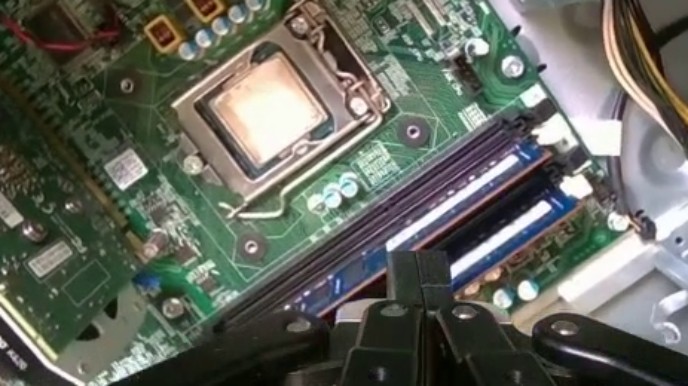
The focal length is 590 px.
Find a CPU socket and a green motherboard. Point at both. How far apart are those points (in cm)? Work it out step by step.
CPU socket: at (274, 115), depth ≈ 21.1 cm
Green motherboard: at (231, 34), depth ≈ 21.1 cm
Gap in the image plane ≈ 3.3 cm
Depth gap = 21.1 - 21.1 = 0.0 cm
Total distance = sqrt(gap in the image plane^2 + depth gap^2) = sqrt(3.3^2 + 0.0^2) = 3.3 cm
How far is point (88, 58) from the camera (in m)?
0.213
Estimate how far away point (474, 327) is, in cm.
11.5
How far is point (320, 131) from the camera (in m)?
0.214
